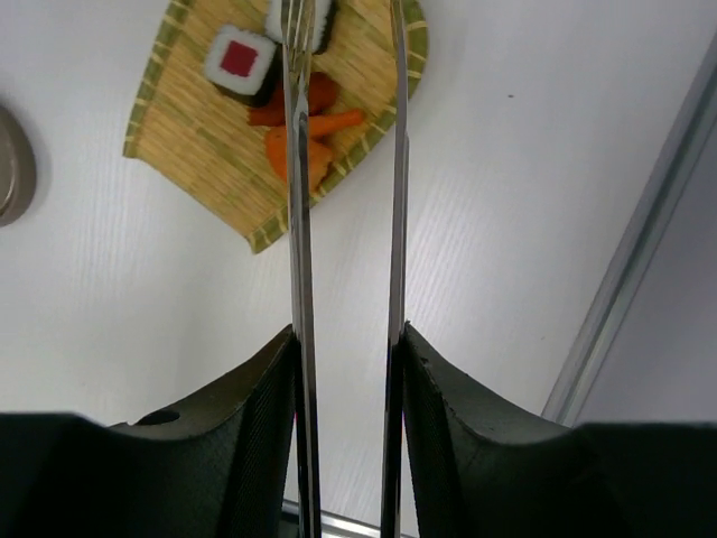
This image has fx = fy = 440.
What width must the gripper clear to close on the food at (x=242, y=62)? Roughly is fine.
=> approx. 5 centimetres
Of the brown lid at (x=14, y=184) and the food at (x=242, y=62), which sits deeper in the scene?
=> the brown lid
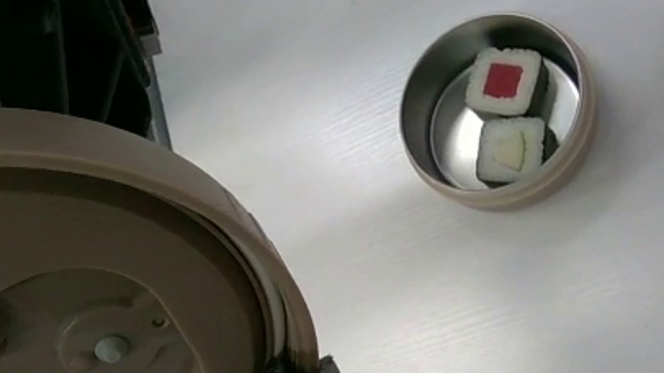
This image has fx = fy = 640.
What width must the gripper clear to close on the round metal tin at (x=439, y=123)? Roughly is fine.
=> approx. 12 centimetres
